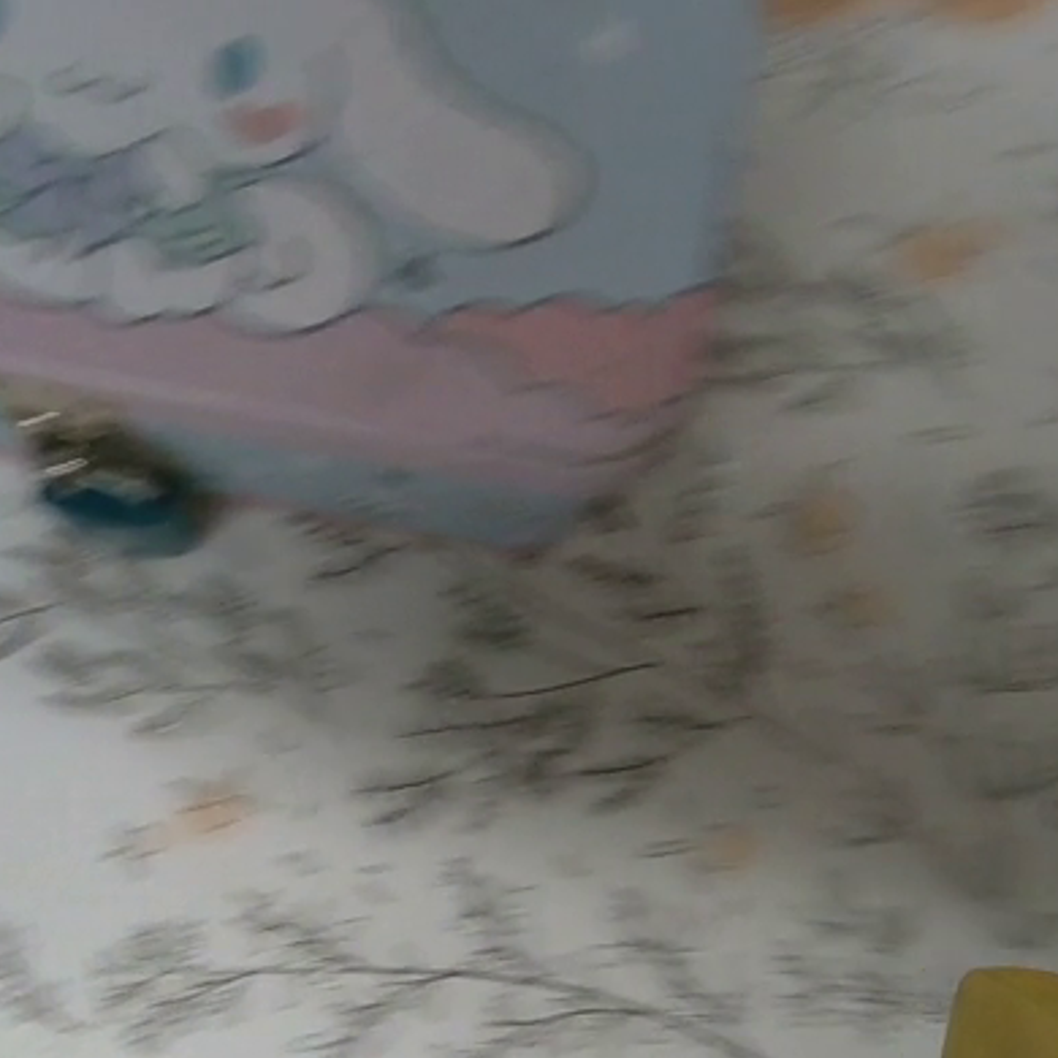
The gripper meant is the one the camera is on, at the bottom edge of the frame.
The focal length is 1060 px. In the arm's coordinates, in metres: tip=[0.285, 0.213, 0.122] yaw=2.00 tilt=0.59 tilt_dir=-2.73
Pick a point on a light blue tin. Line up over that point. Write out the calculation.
Light blue tin: pixel (351, 139)
Spot straight below the gripper: (412, 899)
Gap right in the picture ≈ -0.007 m
Gap up in the picture ≈ 0.105 m
Picture right, in the arm's axes = (cos(yaw), sin(yaw)) = (cos(2.00), sin(2.00)) = (-0.416, 0.909)
Picture up, in the arm's axes = (-sin(yaw), cos(yaw)) = (-0.909, -0.416)
Move = gap right × picture right + gap up × picture up = -0.007 × (-0.416, 0.909) + 0.105 × (-0.909, -0.416) = (-0.093, -0.050) m
Target = tip + move = (0.285, 0.213) + (-0.093, -0.050) = (0.192, 0.163) m
Distance to move = √((-0.093)² + (-0.050)²) = 0.106 m
Lined up already (within 0.02 m)? 0.106 ≥ 0.02, so no
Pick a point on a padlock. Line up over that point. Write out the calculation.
Padlock: pixel (118, 489)
Spot straight below the gripper: (412, 899)
Gap right in the picture ≈ -0.047 m
Gap up in the picture ≈ 0.070 m
Picture right, in the arm's axes = (cos(yaw), sin(yaw)) = (cos(2.00), sin(2.00)) = (-0.416, 0.909)
Picture up, in the arm's axes = (-sin(yaw), cos(yaw)) = (-0.909, -0.416)
Move = gap right × picture right + gap up × picture up = -0.047 × (-0.416, 0.909) + 0.070 × (-0.909, -0.416) = (-0.044, -0.072) m
Target = tip + move = (0.285, 0.213) + (-0.044, -0.072) = (0.241, 0.141) m
Distance to move = √((-0.044)² + (-0.072)²) = 0.084 m
Lined up already (within 0.02 m)? 0.084 ≥ 0.02, so no
